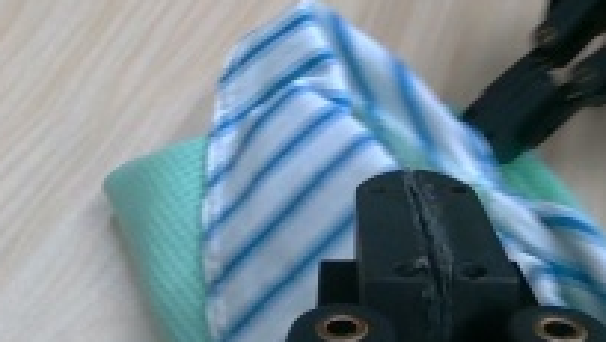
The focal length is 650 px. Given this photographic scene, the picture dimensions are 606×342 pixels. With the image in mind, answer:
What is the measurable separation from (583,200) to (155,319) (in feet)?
0.544

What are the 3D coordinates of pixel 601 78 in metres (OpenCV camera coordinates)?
(0.095, -0.029, 0.199)

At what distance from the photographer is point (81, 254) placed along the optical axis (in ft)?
0.676

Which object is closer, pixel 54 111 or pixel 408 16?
pixel 54 111

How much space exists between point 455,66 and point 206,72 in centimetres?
10.8

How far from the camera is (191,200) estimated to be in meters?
0.193

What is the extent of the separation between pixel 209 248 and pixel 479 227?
0.345 feet

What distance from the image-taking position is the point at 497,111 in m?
0.218

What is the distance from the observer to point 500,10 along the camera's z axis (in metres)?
0.310

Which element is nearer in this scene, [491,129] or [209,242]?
[209,242]

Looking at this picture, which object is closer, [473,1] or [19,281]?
[19,281]

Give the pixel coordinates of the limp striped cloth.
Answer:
[319,147]

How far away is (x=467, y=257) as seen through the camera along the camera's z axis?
8.1 centimetres

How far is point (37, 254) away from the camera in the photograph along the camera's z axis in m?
0.204

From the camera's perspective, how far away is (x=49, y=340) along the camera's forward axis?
189mm

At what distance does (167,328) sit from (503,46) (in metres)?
0.200

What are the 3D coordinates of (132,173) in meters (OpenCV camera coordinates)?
(-0.053, 0.001, 0.205)

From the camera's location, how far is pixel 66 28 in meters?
0.262
